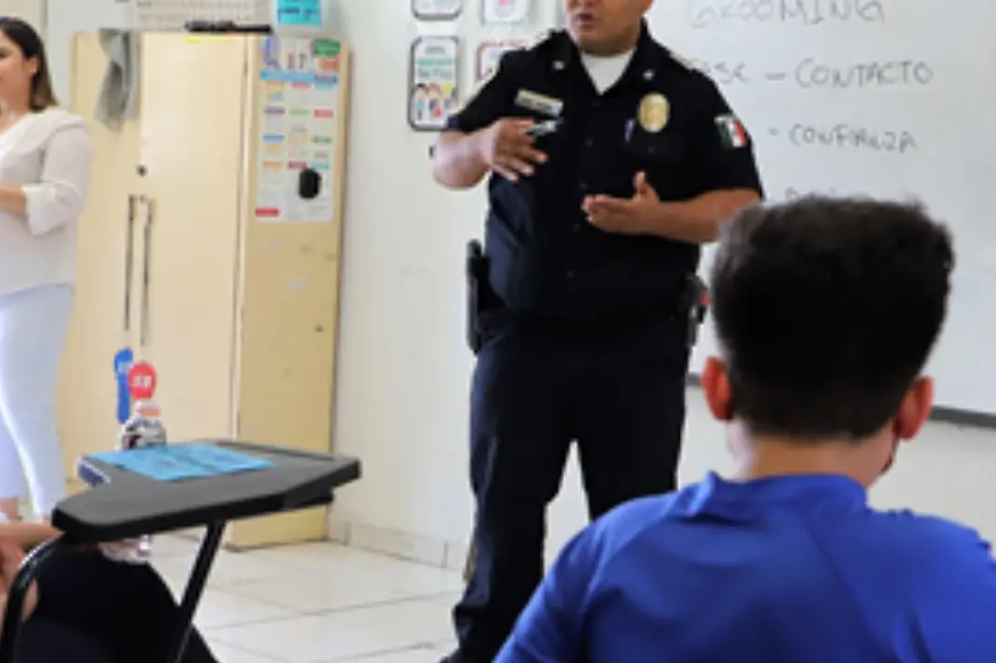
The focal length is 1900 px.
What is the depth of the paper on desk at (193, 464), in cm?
215.8
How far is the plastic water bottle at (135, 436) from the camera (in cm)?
310.1
